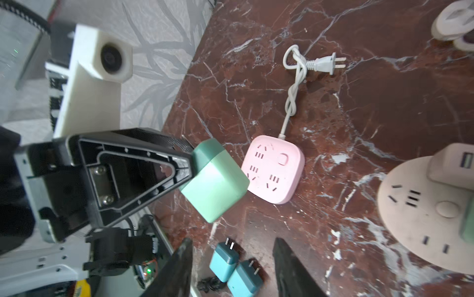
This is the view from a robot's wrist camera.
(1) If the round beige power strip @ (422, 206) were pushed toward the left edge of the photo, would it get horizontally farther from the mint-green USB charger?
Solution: No.
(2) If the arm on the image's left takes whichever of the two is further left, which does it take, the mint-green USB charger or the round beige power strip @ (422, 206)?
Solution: The mint-green USB charger.
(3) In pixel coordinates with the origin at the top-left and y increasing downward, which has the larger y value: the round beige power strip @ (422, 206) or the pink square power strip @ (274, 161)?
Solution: The round beige power strip.
